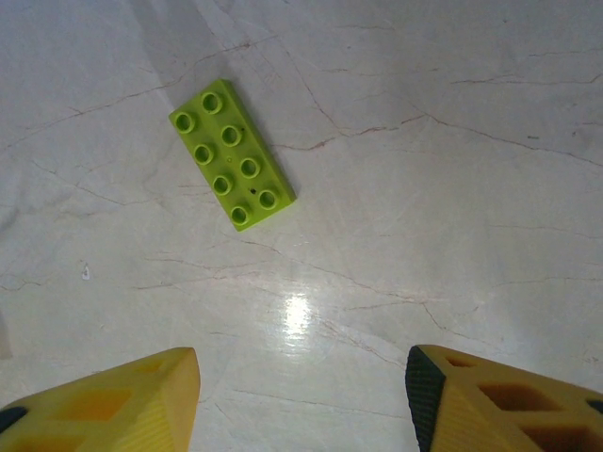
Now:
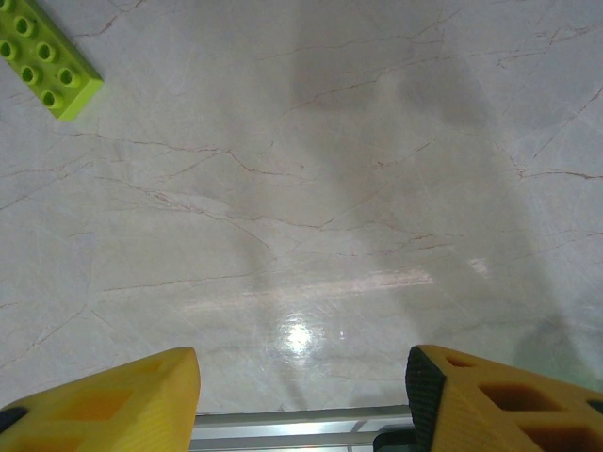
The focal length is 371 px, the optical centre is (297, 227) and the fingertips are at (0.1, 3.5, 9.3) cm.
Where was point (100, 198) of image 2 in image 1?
[256, 308]
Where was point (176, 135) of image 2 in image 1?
[366, 273]
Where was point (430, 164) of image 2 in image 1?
out of view
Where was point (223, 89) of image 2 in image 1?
[438, 243]
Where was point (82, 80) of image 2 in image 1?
[280, 203]
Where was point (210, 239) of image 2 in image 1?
[372, 377]
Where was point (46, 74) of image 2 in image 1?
[239, 185]
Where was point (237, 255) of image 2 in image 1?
[397, 398]
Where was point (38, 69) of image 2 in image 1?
[232, 180]
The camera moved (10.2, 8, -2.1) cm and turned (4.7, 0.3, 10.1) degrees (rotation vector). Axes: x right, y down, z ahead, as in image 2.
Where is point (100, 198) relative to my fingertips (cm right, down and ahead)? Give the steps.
Same point in image 1: (256, 308)
Lens distortion: small
Without the rotation = (256, 308) rotated by (-4.7, -0.3, -10.1) degrees = (271, 347)
Disparity in x = 271 - 100 = 171 px
Pixels from centre = 271 - 297 = -26 px
Depth = (focal length × move right - pixels from centre × move ahead) / disparity = (371 × 10.2 - (-26) × (-2.1)) / 171 = (3784.2 - 54.6) / 171 = 3729.6 / 171 = 21.8 cm
Right of the camera = (x - centre x) × depth / focal length = (100 - 297) × 21.8 / 371 = -11.6 cm
Down from the camera = (y - centre y) × depth / focal length = (198 - 227) × 21.8 / 371 = -1.7 cm
Offset = (right, down, depth) - fingertips = (-11.6, -1.7, 21.8) - (0.1, 3.5, 9.3) = (-11.7, -5.2, 12.5) cm
Between the fingers? no
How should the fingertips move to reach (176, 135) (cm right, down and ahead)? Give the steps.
Same point in image 1: (366, 273)
Lens distortion: small
Without the rotation = (366, 273) rotated by (-4.7, -0.3, -10.1) degrees = (375, 291)
Disparity in x = 375 - 176 = 199 px
Pixels from centre = 375 - 297 = 78 px
Depth = (focal length × move right - pixels from centre × move ahead) / disparity = (371 × 10.2 - 78 × (-2.1)) / 199 = (3784.2 - (-163.8)) / 199 = 3948 / 199 = 19.8 cm
Right of the camera = (x - centre x) × depth / focal length = (176 - 297) × 19.8 / 371 = -6.5 cm
Down from the camera = (y - centre y) × depth / focal length = (135 - 227) × 19.8 / 371 = -4.9 cm
Offset = (right, down, depth) - fingertips = (-6.5, -4.9, 19.8) - (0.1, 3.5, 9.3) = (-6.6, -8.4, 10.5) cm
Between the fingers? no
